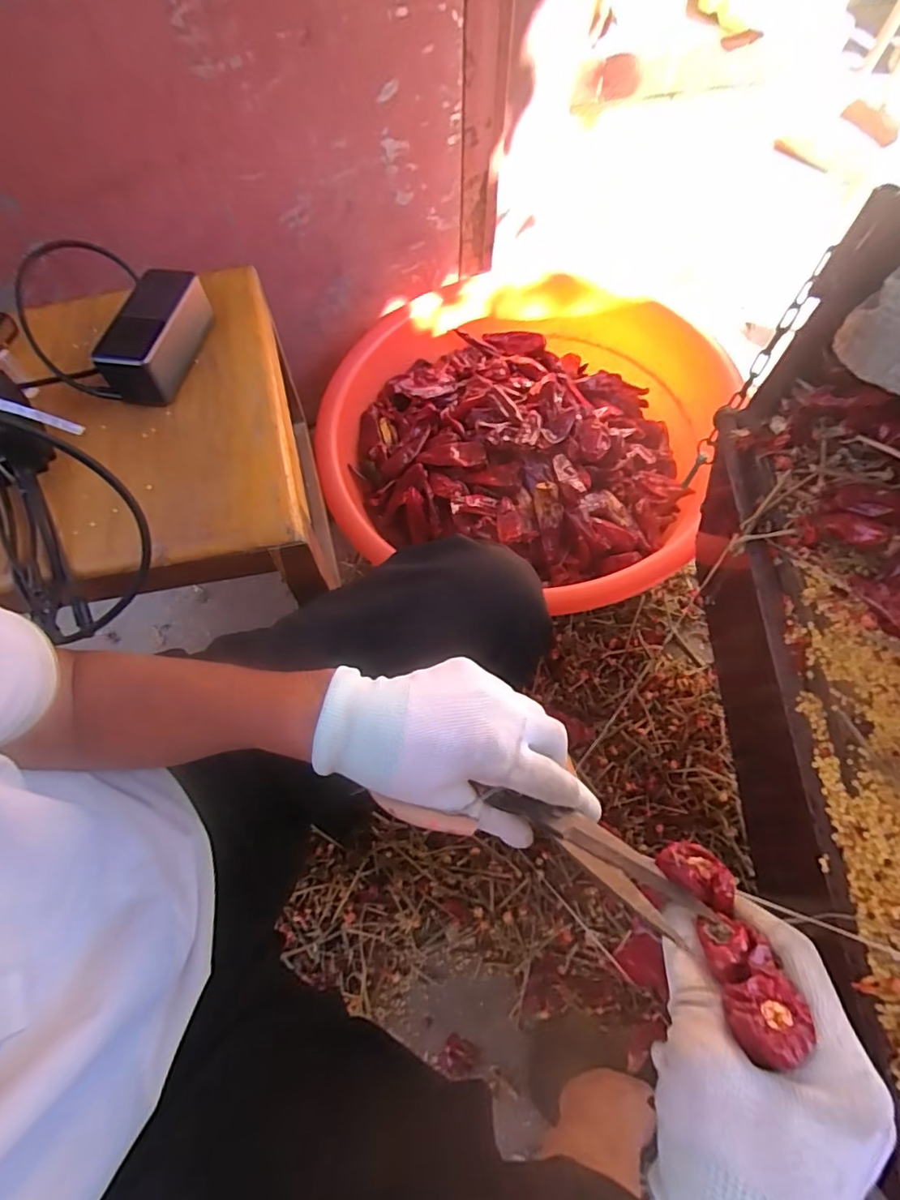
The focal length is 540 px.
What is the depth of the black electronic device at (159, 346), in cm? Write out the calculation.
Endpoints: (194, 273), (123, 401)
Real span ~ 13.5 cm
Span in the image = sqrt((194 - 123)**2 + (401 - 273)**2) = 146 px
Depth = focal length * real span / span in the image = 540 * 13.5 / 146 = 49.9 cm
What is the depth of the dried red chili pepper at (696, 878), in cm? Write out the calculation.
Endpoints: (656, 855), (734, 910)
Real span ~ 4.4 cm
Span in the image = sqrt((734 - 656)**2 + (910 - 855)**2) = 95 px
Depth = focal length * real span / span in the image = 540 * 4.4 / 95 = 25.0 cm
